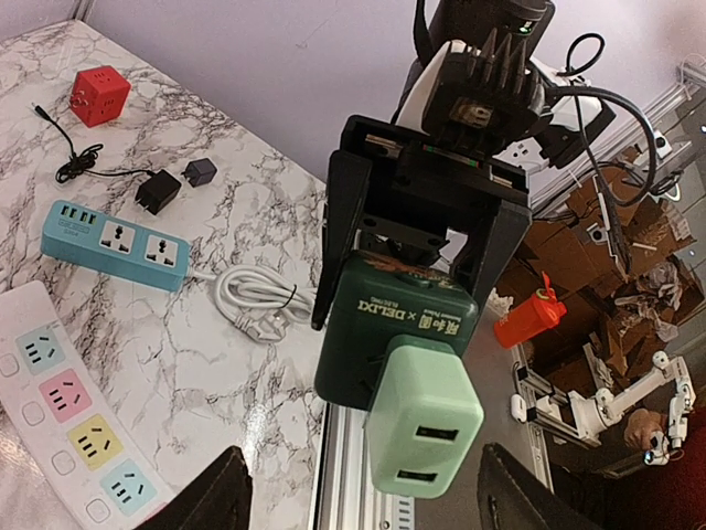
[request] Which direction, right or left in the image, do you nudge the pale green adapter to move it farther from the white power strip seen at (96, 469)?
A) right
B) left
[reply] A
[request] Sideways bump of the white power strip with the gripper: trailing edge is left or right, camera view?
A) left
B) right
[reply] B
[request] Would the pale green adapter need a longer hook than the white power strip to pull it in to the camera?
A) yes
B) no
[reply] B
